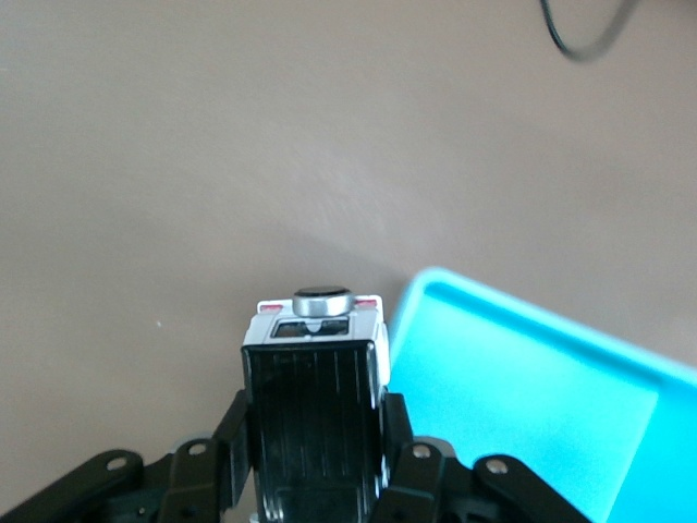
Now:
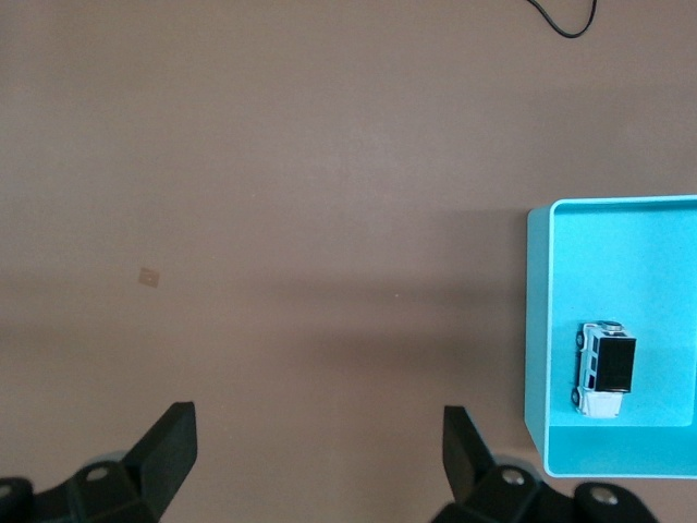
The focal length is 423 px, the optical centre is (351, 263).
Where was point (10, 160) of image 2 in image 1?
out of view
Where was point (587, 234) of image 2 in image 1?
[481, 351]
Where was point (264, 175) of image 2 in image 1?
[35, 47]
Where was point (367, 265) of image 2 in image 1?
[134, 254]
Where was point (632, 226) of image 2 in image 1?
[549, 366]
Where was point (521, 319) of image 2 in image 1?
hidden
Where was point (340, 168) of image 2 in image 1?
[157, 89]
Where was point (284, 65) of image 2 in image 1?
out of view
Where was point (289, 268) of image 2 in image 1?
[11, 207]
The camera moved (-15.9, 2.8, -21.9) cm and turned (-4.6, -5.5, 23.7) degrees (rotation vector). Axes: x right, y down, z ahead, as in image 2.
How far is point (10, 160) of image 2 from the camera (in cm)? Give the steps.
Match in image 1: out of view, so can't triangulate
Depth ≈ 59.7 cm
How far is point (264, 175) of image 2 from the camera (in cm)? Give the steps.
Match in image 1: (35, 47)
Lens distortion: small
With the camera's turn undone = (35, 47) rotated by (4.6, 5.5, -23.7) degrees = (23, 155)
Parallax in x = 23 − 264 = -241 px
Pixels from centre = 23 − 351 = -328 px
Depth = (focal length × move right − pixels from centre × move ahead) / parallax = (423 × (-15.9) − (-328) × (-21.9)) / (-241) = (-6725.7 − 7183.2) / (-241) = -13908.9 / (-241) = 57.7 cm
